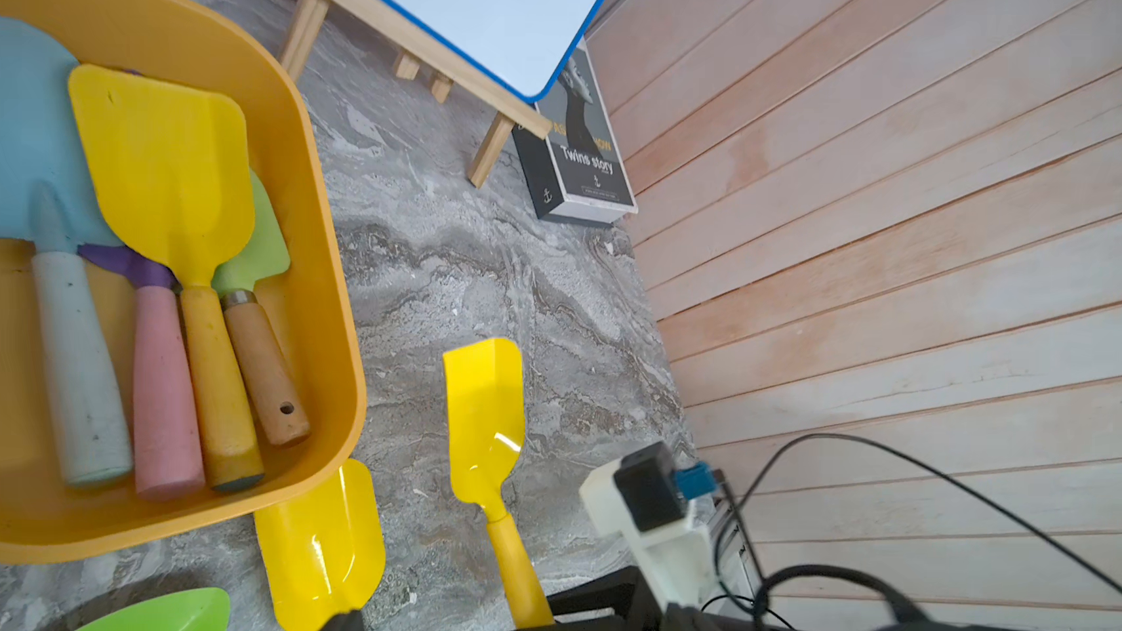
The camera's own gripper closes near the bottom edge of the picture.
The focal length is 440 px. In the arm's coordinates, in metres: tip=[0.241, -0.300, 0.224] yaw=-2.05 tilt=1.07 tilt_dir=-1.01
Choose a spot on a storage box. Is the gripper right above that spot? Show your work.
Storage box: pixel (2, 515)
Spot straight below the gripper: (249, 594)
Offset right in the picture: about -0.099 m
Offset up in the picture: about 0.031 m
Picture right, in the arm's axes = (cos(yaw), sin(yaw)) = (cos(-2.05), sin(-2.05)) = (-0.461, -0.887)
Picture up, in the arm's axes = (-sin(yaw), cos(yaw)) = (0.887, -0.461)
Move = offset right * picture right + offset up * picture up = -0.099 * (-0.461, -0.887) + 0.031 * (0.887, -0.461) = (0.073, 0.074) m
New position = tip + move = (0.241, -0.300) + (0.073, 0.074) = (0.314, -0.226) m
Length of the move = sqrt(0.073^2 + 0.074^2) = 0.104 m
Lined up (within 0.02 m)? 0.104 >= 0.02, so no
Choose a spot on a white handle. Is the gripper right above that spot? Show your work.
White handle: pixel (90, 425)
Spot straight below the gripper: (249, 594)
Offset right in the picture: about -0.082 m
Offset up in the picture: about 0.065 m
Picture right, in the arm's axes = (cos(yaw), sin(yaw)) = (cos(-2.05), sin(-2.05)) = (-0.461, -0.887)
Picture up, in the arm's axes = (-sin(yaw), cos(yaw)) = (0.887, -0.461)
Move = offset right * picture right + offset up * picture up = -0.082 * (-0.461, -0.887) + 0.065 * (0.887, -0.461) = (0.095, 0.043) m
New position = tip + move = (0.241, -0.300) + (0.095, 0.043) = (0.336, -0.257) m
Length of the move = sqrt(0.095^2 + 0.043^2) = 0.104 m
Lined up (within 0.02 m)? 0.104 >= 0.02, so no
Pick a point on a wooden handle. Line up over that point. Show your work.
Wooden handle: pixel (230, 444)
Spot straight below the gripper: (249, 594)
Offset right in the picture: about -0.029 m
Offset up in the picture: about 0.067 m
Picture right, in the arm's axes = (cos(yaw), sin(yaw)) = (cos(-2.05), sin(-2.05)) = (-0.461, -0.887)
Picture up, in the arm's axes = (-sin(yaw), cos(yaw)) = (0.887, -0.461)
Move = offset right * picture right + offset up * picture up = -0.029 * (-0.461, -0.887) + 0.067 * (0.887, -0.461) = (0.073, -0.005) m
New position = tip + move = (0.241, -0.300) + (0.073, -0.005) = (0.314, -0.305) m
Length of the move = sqrt(0.073^2 + (-0.005)^2) = 0.073 m
Already lined up (within 0.02 m)? 0.073 >= 0.02, so no
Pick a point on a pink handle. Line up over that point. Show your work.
Pink handle: pixel (164, 414)
Spot straight below the gripper: (249, 594)
Offset right in the picture: about -0.059 m
Offset up in the picture: about 0.074 m
Picture right, in the arm's axes = (cos(yaw), sin(yaw)) = (cos(-2.05), sin(-2.05)) = (-0.461, -0.887)
Picture up, in the arm's axes = (-sin(yaw), cos(yaw)) = (0.887, -0.461)
Move = offset right * picture right + offset up * picture up = -0.059 * (-0.461, -0.887) + 0.074 * (0.887, -0.461) = (0.093, 0.018) m
New position = tip + move = (0.241, -0.300) + (0.093, 0.018) = (0.334, -0.282) m
Length of the move = sqrt(0.093^2 + 0.018^2) = 0.095 m
Already lined up (within 0.02 m)? 0.095 >= 0.02, so no
